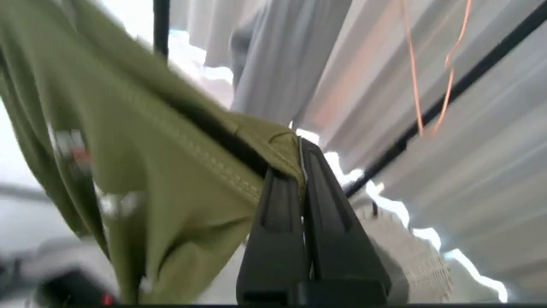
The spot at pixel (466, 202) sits 118 cm from the camera.
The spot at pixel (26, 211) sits 93 cm from the camera.
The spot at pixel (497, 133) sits 98 cm from the camera.
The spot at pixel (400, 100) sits 111 cm from the camera.
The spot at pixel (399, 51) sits 102 cm from the camera.
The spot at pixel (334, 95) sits 131 cm from the camera.
